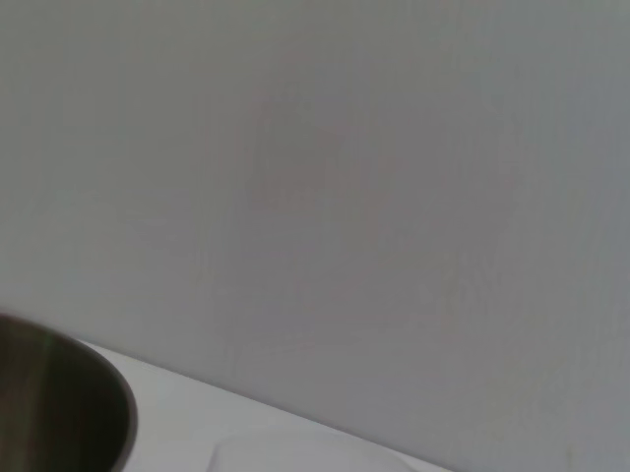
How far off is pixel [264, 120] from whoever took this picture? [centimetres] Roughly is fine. 39 centimetres.
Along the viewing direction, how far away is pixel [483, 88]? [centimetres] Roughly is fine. 33 centimetres.
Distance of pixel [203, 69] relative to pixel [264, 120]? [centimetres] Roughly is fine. 5 centimetres.
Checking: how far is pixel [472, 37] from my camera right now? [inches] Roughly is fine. 13 inches.
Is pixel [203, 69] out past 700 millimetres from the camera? No.
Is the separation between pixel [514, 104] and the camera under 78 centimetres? Yes.
